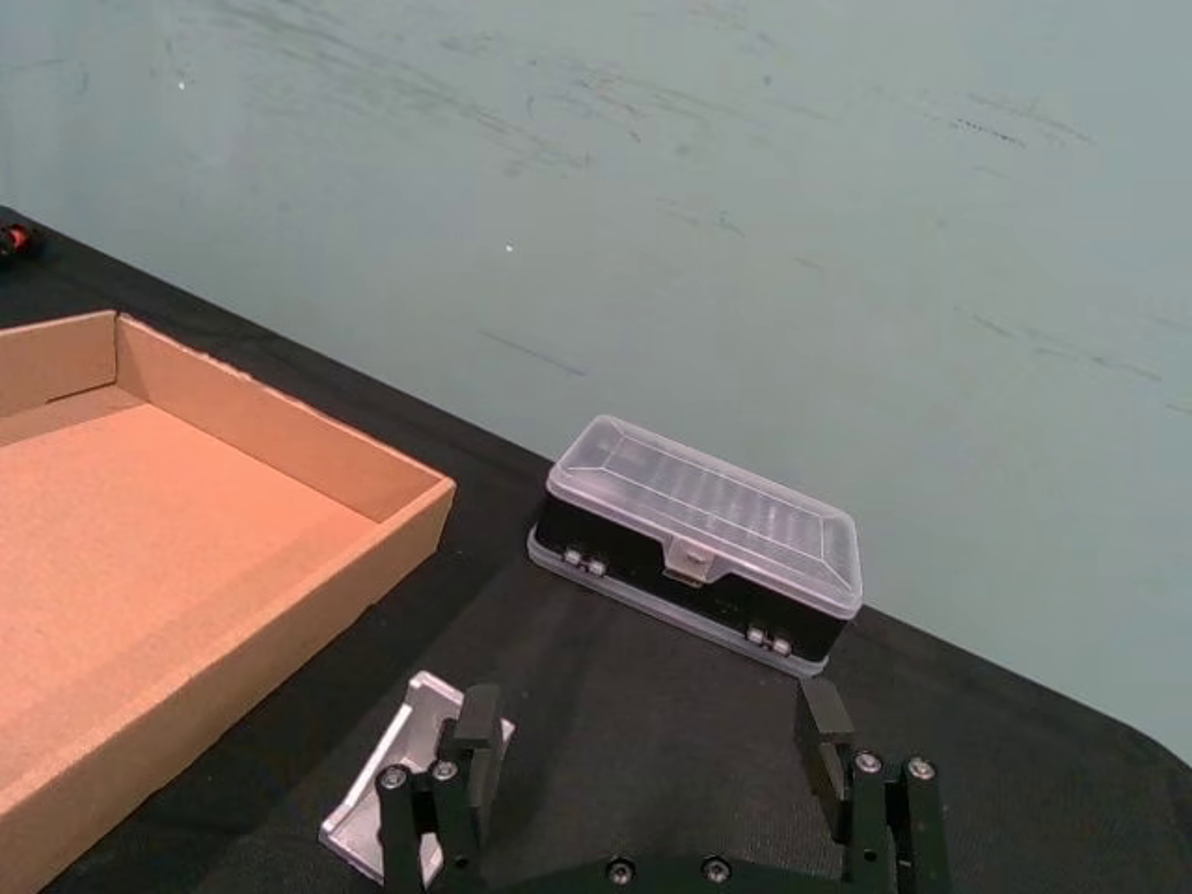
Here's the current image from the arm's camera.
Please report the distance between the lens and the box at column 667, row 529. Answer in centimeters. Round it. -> Roughly 34 centimeters.
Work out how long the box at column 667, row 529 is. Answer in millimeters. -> Roughly 151 millimeters.
